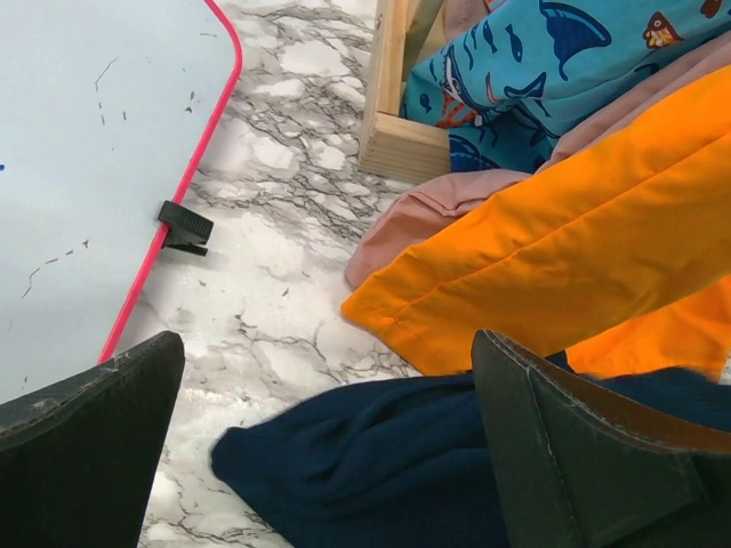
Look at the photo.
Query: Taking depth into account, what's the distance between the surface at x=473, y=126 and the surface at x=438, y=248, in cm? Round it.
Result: 13 centimeters.
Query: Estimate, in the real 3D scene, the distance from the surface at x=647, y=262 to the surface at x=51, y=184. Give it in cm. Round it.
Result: 28 centimeters.
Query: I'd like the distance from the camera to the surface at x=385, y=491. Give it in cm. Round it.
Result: 26 centimeters.
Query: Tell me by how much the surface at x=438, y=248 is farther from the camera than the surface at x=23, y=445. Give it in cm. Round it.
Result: 19 centimeters.
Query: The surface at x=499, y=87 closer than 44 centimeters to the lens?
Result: Yes.
